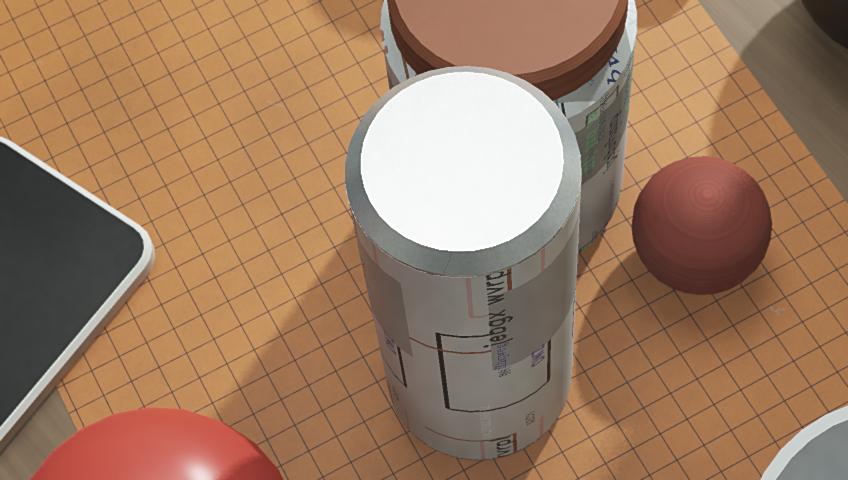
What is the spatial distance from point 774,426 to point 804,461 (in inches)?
3.67

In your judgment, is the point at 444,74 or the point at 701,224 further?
the point at 701,224

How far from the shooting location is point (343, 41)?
56.7 centimetres

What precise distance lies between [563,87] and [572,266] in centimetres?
4.6

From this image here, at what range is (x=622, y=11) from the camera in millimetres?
436

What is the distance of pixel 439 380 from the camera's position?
17.61 inches

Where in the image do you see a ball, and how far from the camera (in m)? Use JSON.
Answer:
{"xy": [701, 225], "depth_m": 0.490}

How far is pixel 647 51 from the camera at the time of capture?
559 millimetres

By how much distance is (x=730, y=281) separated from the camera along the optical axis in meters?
0.50

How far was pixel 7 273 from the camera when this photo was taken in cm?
52.9

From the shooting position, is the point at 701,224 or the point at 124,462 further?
the point at 701,224

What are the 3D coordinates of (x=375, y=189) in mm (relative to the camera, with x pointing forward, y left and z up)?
(392, 11, 11)

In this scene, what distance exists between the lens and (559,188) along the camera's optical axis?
39.0 centimetres

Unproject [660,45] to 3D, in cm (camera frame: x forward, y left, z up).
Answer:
(55.9, -7.4, 6.1)

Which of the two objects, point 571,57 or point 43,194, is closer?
point 571,57

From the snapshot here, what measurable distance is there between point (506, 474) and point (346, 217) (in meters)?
0.10

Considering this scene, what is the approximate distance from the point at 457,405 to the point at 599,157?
77 millimetres

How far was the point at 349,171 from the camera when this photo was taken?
15.65 inches
